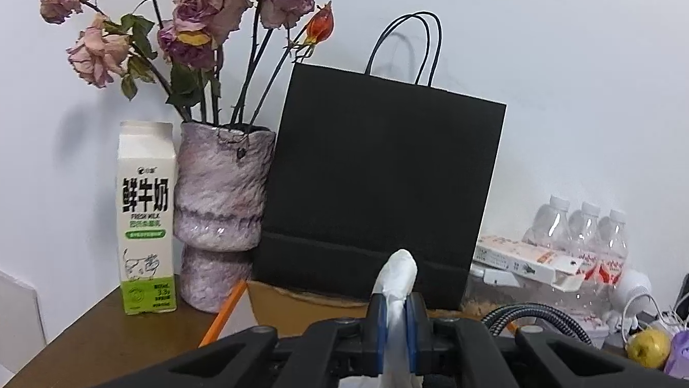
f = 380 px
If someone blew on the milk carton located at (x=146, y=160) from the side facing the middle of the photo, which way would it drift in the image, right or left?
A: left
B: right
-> A
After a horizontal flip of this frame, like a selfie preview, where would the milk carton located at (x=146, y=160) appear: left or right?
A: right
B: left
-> A
